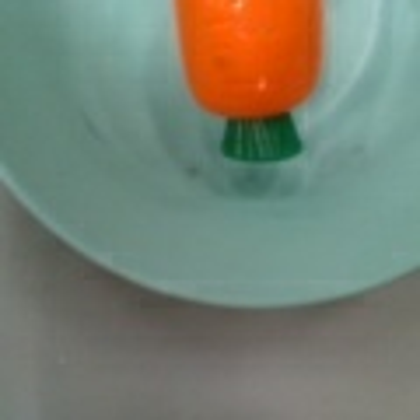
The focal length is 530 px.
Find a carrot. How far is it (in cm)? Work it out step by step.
Position in the image: (250, 64)
Edge pixels: (190, 80), (316, 80)
Apparent size = 316 - 190 = 126 px
True size ~ 2.9 cm
Distance = focal length * true size / apparent size = 530 * 2.9 / 126 = 12.2 cm
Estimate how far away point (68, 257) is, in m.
0.167
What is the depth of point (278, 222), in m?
0.142
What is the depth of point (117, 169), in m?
0.136
